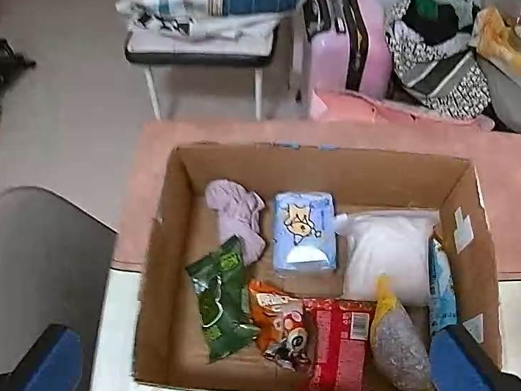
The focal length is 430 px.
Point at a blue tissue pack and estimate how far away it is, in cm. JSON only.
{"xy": [305, 234], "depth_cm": 49.1}
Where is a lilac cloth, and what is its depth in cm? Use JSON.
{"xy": [236, 209], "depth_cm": 48.6}
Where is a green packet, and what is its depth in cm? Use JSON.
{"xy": [220, 311], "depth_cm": 41.5}
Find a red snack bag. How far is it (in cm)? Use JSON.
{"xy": [339, 343], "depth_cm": 41.4}
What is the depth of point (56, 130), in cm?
158.6
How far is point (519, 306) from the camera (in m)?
0.464
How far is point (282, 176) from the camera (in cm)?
49.9
